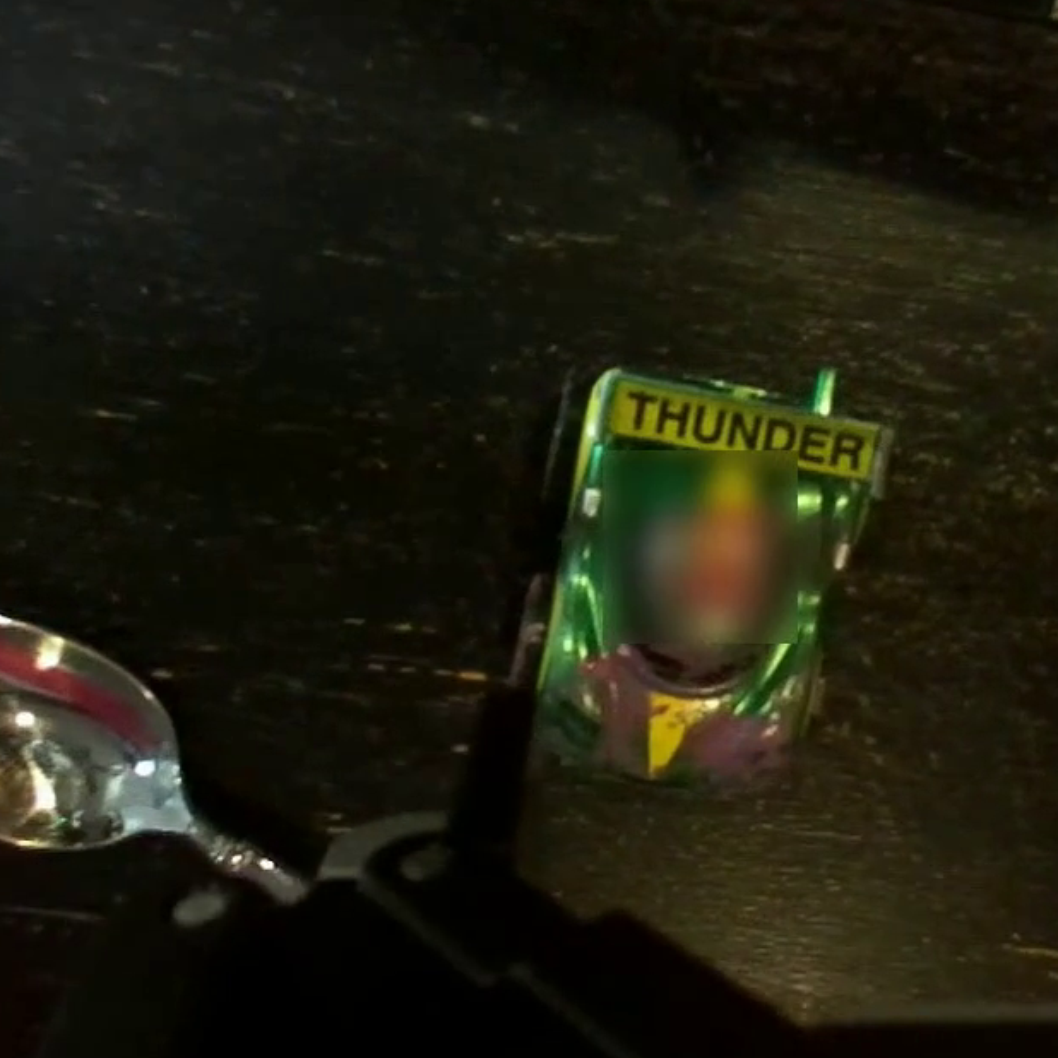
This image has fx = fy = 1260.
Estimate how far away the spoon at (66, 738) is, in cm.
25.0
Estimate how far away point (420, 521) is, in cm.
25.9
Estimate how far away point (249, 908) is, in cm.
10.7
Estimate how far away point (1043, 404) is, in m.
0.263
